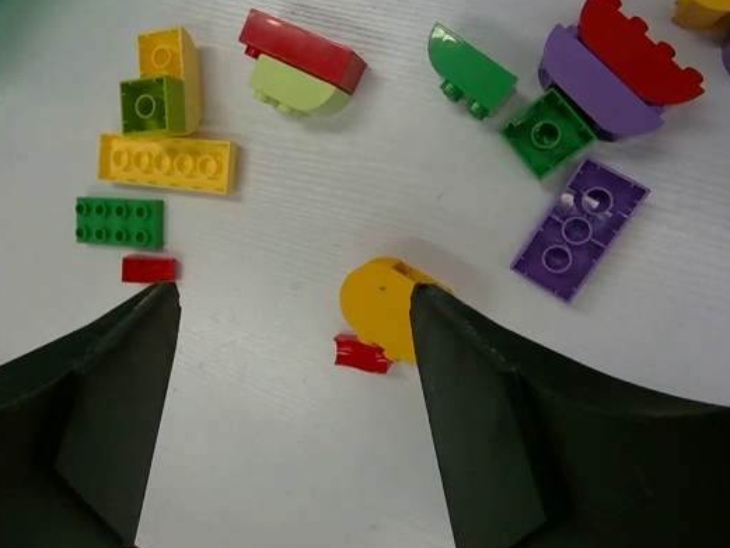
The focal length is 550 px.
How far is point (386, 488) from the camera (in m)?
0.316
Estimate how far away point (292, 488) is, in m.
0.336
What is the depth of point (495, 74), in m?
0.255
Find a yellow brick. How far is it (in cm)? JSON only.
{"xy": [167, 163], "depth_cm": 34.8}
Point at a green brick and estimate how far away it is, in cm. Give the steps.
Pixel: (111, 222)
Edges: (118, 245), (121, 199)
Span in pixels = sqrt((121 - 118)**2 + (245 - 199)**2) = 46 px
Actual span ~ 3.0 cm
Depth = focal length * actual span / span in pixels = 550 * 3.0 / 46 = 35.9 cm
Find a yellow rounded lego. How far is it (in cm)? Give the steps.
Pixel: (376, 292)
Edges: (368, 344), (408, 265)
Span in pixels = sqrt((408 - 368)**2 + (344 - 265)**2) = 89 px
Actual span ~ 4.8 cm
Depth = focal length * actual span / span in pixels = 550 * 4.8 / 89 = 29.7 cm
